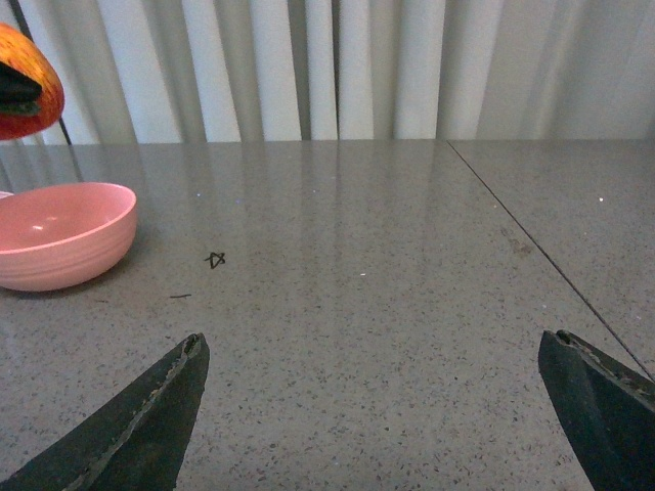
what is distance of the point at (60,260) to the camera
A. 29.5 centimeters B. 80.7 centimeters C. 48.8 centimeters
A
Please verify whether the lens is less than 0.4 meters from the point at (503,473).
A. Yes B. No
A
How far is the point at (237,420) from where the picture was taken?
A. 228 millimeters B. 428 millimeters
A
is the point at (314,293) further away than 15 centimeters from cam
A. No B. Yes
B
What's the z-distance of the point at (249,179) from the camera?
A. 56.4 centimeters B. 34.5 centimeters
A
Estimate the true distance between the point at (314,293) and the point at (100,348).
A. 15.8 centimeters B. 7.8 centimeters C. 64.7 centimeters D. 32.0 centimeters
A
